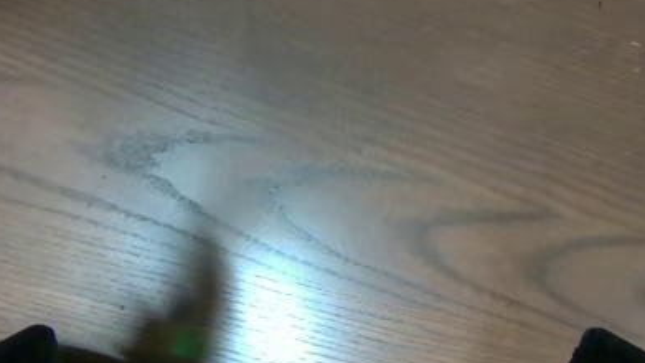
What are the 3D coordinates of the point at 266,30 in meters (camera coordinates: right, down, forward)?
(-0.036, -0.097, 0.340)

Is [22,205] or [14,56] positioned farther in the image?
[22,205]

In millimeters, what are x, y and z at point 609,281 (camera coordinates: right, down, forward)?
(221, 77, 416)

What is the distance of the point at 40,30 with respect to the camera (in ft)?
1.076

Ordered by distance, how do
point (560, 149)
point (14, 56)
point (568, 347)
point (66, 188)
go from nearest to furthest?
point (14, 56)
point (66, 188)
point (560, 149)
point (568, 347)

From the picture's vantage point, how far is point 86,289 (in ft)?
1.245

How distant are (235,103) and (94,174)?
106 mm

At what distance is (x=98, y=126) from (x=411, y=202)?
0.219m

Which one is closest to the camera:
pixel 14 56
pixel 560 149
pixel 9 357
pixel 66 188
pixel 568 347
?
pixel 9 357

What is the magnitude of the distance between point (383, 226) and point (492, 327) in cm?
12.4

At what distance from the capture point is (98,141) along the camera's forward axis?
0.350 meters

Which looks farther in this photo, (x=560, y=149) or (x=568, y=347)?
(x=568, y=347)

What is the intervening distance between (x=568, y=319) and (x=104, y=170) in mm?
363

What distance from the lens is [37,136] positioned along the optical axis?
0.346 meters

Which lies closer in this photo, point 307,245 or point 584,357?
point 584,357

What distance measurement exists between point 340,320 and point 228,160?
0.147 meters

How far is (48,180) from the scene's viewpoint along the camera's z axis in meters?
0.355

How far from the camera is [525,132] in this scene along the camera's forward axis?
37.5cm

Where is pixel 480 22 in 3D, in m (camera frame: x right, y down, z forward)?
(0.104, -0.105, 0.350)

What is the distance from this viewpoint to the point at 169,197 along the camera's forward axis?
0.366 meters

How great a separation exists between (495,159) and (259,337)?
216 millimetres

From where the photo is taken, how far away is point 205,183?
0.365m

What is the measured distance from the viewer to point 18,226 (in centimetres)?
36.2
